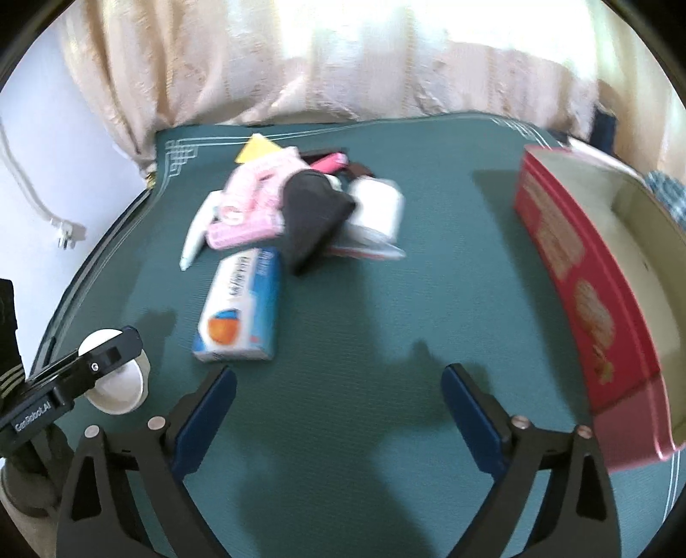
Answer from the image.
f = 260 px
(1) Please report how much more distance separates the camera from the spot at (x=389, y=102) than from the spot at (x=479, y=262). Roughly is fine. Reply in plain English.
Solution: Roughly 20 cm farther from the camera.
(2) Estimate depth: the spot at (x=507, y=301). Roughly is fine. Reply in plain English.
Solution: Around 14 cm.
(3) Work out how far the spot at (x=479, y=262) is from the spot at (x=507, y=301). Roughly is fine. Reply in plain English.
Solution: About 4 cm.
